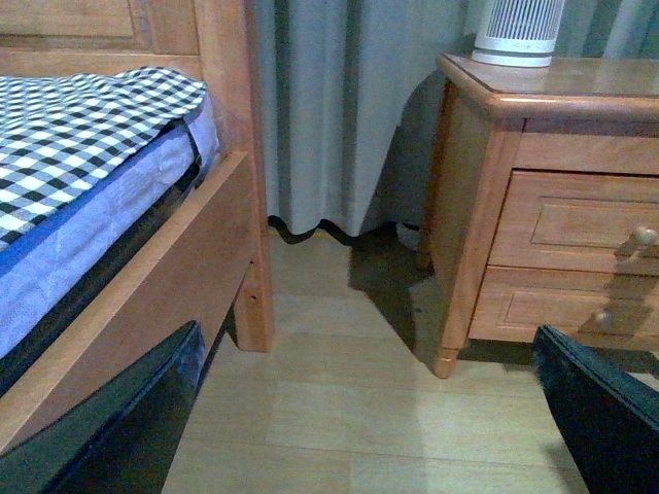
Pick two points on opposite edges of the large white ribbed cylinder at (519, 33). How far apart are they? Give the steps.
Actual size ≈ 12.0 cm
Edge pixels: (477, 33), (557, 33)
Apparent size = 557 - 477 = 80 px
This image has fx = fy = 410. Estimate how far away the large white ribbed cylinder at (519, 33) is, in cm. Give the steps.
Distance = focal length * actual size / apparent size = 410 * 12.0 / 80 = 61.5 cm
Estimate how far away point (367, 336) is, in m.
0.802
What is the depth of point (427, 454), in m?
0.599
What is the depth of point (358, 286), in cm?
93.3
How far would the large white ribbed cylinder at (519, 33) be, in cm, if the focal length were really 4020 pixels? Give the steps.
Distance = focal length * actual size / apparent size = 4020 * 12.0 / 80 = 603.0 cm
